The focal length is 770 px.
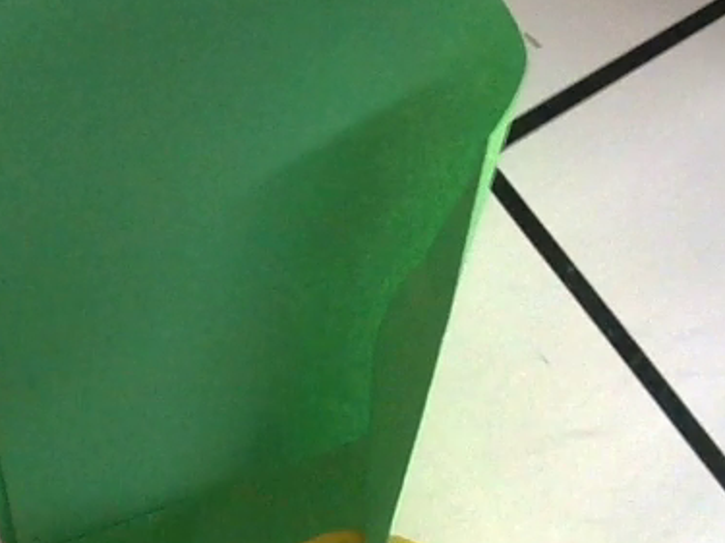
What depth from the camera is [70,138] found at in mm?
122

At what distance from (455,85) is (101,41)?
61mm

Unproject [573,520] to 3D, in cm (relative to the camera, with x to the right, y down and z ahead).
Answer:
(3.2, 3.8, 11.5)

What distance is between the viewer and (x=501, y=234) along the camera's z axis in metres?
0.130

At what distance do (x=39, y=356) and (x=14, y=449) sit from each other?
0.014 m

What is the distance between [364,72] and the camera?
135mm

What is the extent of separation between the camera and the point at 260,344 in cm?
11.6

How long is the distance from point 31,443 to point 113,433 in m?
0.011

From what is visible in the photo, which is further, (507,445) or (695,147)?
(695,147)

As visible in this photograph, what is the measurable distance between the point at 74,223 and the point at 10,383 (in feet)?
0.086

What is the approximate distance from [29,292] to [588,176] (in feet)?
0.312

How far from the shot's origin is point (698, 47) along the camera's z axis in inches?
5.97

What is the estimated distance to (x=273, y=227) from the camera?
0.122 metres

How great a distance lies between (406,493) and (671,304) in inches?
2.22

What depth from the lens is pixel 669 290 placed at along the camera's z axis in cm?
13.2

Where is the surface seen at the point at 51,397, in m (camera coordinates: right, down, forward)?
(-0.045, 0.018, 0.109)

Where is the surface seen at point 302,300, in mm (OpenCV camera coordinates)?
(-9, 5, 119)

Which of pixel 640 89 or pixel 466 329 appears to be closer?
pixel 466 329

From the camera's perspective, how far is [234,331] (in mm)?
116

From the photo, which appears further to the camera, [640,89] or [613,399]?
[640,89]

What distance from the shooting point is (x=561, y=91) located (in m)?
0.143
